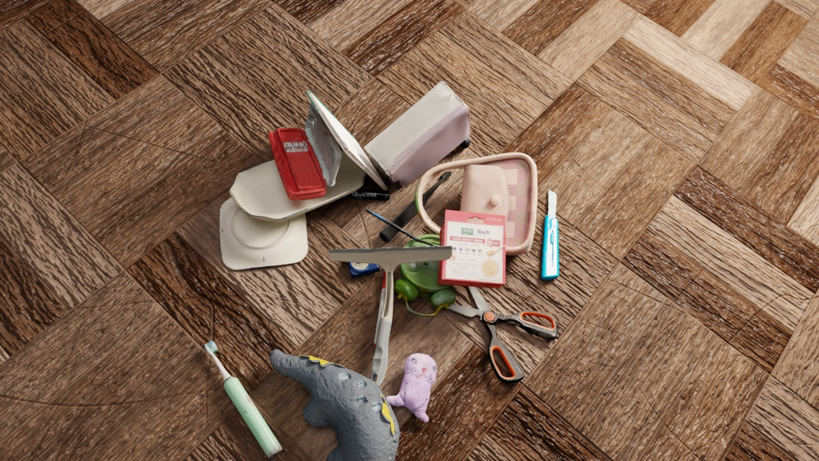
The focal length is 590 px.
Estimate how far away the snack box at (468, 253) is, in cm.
104.2
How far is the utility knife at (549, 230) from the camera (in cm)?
117.8
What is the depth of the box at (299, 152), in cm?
111.3
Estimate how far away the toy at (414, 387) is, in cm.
99.6
